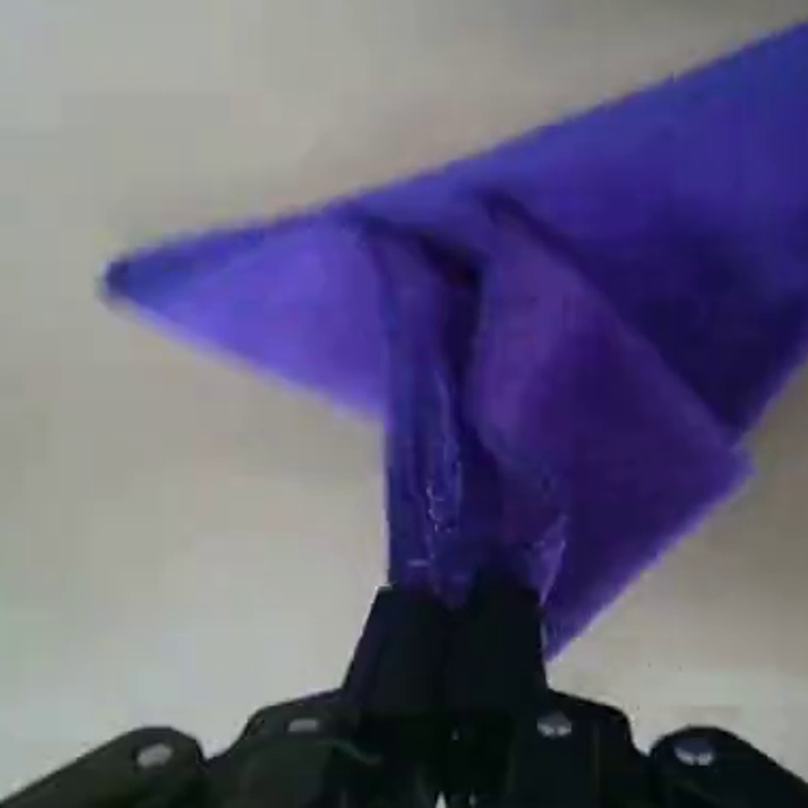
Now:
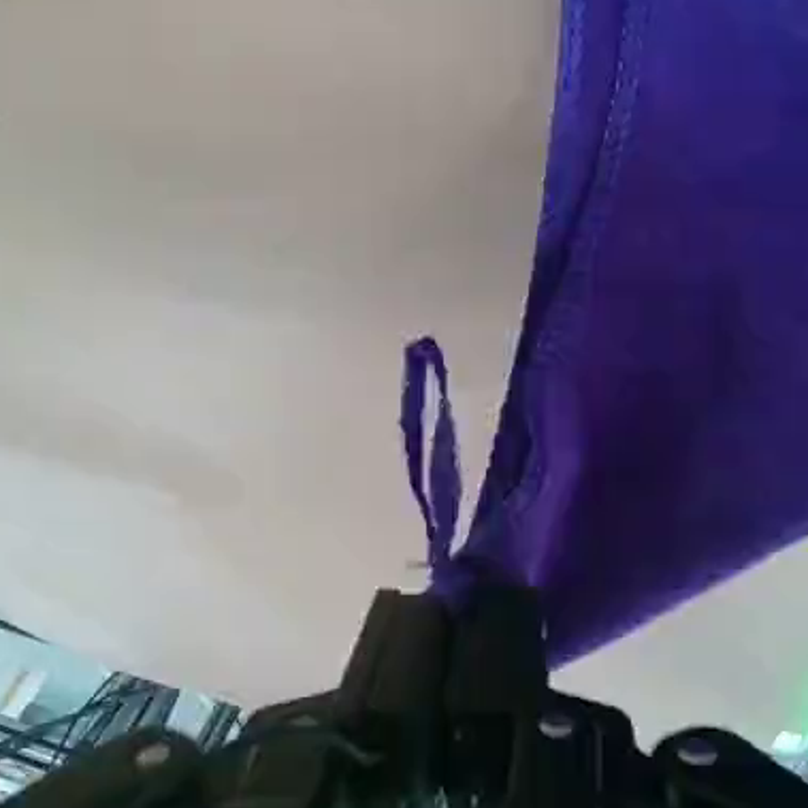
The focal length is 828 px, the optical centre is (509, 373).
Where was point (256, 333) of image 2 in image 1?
[127, 681]
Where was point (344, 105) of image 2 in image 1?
[113, 535]
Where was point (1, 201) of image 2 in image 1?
out of view
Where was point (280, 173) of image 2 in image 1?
[96, 579]
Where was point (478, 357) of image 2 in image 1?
[269, 674]
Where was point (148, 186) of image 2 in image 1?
[23, 598]
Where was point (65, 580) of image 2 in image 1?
out of view
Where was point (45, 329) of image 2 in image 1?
out of view
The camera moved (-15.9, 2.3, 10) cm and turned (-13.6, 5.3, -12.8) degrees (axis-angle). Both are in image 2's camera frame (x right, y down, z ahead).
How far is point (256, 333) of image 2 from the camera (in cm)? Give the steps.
In image 1: (127, 681)
Lens distortion: small
Corrected for the turn = (127, 681) rotated by (13.6, -5.3, 12.8) degrees = (12, 384)
Shift in x = 12 − 256 = -244 px
Pixels from centre = 12 − 509 = -497 px
Depth = (focal length × move right − pixels from centre × move ahead) ÷ shift = (828 × (-15.9) − (-497) × 10) ÷ (-244) = (-13165.2 − (-4970)) ÷ (-244) = -8195.2 ÷ (-244) = 33.6 cm
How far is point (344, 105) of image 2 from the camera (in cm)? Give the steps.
In image 1: (113, 535)
Lens distortion: small
Corrected for the turn = (113, 535) rotated by (13.6, -5.3, 12.8) degrees = (12, 237)
Shift in x = 12 − 344 = -332 px
Pixels from centre = 12 − 509 = -497 px
Depth = (focal length × move right − pixels from centre × move ahead) ÷ shift = (828 × (-15.9) − (-497) × 10) ÷ (-332) = (-13165.2 − (-4970)) ÷ (-332) = -8195.2 ÷ (-332) = 24.7 cm
